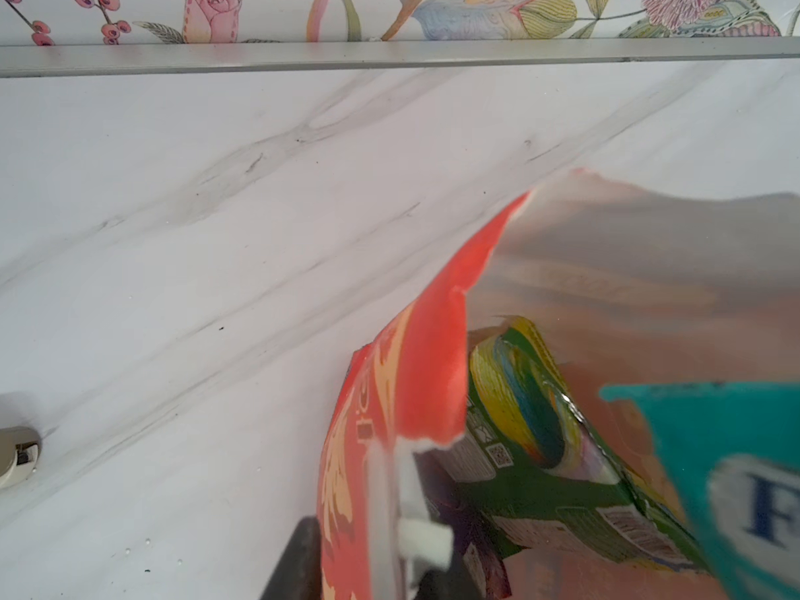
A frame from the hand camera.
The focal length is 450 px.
The gap between the jaw tips and the small beige stapler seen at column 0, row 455 is about 27.4 centimeters.
